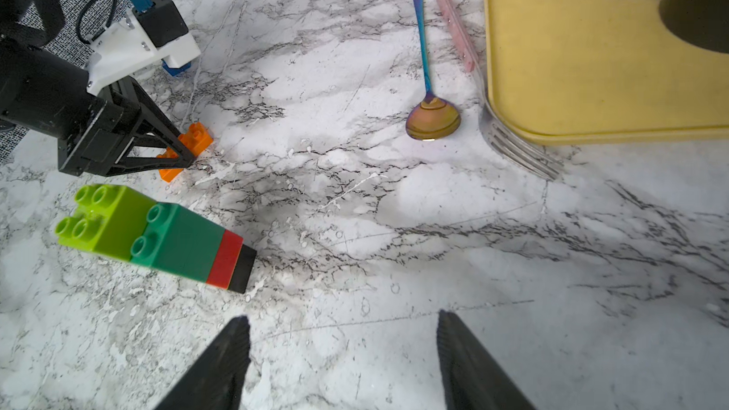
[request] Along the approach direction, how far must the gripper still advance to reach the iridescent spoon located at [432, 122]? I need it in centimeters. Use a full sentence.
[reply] Only counting the approach direction, the iridescent spoon located at [432, 122] is forward of the fingertip plane by 14.8cm.
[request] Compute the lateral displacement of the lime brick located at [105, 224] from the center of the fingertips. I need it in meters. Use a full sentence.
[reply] Compared with the fingertips, the lime brick located at [105, 224] sits off to the side by 0.114m to the left.
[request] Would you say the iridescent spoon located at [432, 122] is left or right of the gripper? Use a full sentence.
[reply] Compared with the jaws, the iridescent spoon located at [432, 122] is off to the right.
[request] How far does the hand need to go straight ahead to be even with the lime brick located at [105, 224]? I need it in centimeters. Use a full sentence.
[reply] In the pointing direction, the distance still to close between the jaws and the lime brick located at [105, 224] is 5.4cm.
